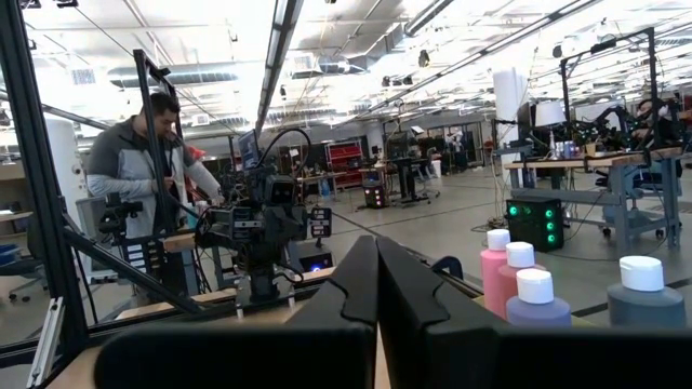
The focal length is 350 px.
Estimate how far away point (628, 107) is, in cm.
357.1
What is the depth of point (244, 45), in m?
5.066
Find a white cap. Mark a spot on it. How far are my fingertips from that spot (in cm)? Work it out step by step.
Where the fingertips would meet: at (378, 252), depth ≈ 10.9 cm
White cap: at (640, 268), depth ≈ 28.9 cm
Ahead = object depth − fingertip depth = 28.9 − 10.9 = 18.0 cm
Right of the fingertips ≈ 23.6 cm
Down from the fingertips ≈ 4.5 cm
Total distance = √(ahead² + right² + down²) = √(18.0² + 23.6² + 4.5²) = 30.0 cm
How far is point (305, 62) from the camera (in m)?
5.574
